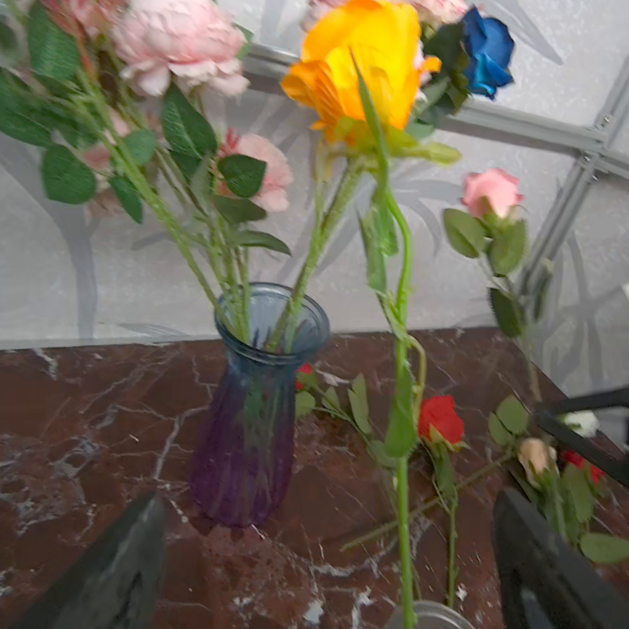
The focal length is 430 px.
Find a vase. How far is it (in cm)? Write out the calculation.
Location: (246, 448)
Edge pixels: (218, 522), (282, 286)
Apparent size = √((282 - 218)² + (522 - 286)²) = 245 px
Real size ≈ 22.8 cm
Distance = focal length × real size / apparent size = 430 × 22.8 / 245 = 40.0 cm
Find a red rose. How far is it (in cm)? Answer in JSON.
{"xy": [440, 419], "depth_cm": 55.8}
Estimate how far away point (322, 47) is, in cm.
21.1
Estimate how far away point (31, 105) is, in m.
0.218
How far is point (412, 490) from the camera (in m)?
0.525
